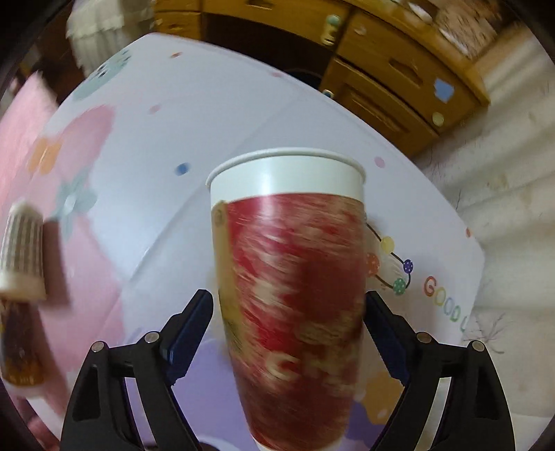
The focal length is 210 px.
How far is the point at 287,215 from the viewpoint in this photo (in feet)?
0.24

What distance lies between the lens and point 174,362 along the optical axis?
0.211ft

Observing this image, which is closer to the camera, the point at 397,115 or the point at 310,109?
the point at 310,109

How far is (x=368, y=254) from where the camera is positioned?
0.536 feet

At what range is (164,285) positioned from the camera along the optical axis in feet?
0.44

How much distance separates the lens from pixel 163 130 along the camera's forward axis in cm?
15.0

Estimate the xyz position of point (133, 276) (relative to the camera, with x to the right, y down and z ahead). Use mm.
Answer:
(-115, 29, 129)

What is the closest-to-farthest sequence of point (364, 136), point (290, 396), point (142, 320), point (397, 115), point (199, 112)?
point (290, 396), point (142, 320), point (199, 112), point (364, 136), point (397, 115)

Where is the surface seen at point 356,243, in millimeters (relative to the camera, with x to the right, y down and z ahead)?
(28, 2, 82)

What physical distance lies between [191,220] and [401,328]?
14.6 cm

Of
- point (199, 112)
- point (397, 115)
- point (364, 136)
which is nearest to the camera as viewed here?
point (199, 112)

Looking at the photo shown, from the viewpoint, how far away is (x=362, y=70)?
1.491 feet

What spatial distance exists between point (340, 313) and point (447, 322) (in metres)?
0.19

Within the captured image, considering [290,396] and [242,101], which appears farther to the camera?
[242,101]

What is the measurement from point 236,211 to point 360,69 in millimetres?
664

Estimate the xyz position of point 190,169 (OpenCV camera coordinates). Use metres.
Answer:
(-0.074, -0.054, 0.149)

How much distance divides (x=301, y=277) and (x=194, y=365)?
0.12 m

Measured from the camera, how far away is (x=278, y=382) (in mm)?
71

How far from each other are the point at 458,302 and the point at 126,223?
337 millimetres

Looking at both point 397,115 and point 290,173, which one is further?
point 397,115

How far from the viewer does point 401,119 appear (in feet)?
1.70

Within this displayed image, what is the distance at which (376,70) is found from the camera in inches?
16.73

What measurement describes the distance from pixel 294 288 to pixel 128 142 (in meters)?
0.20
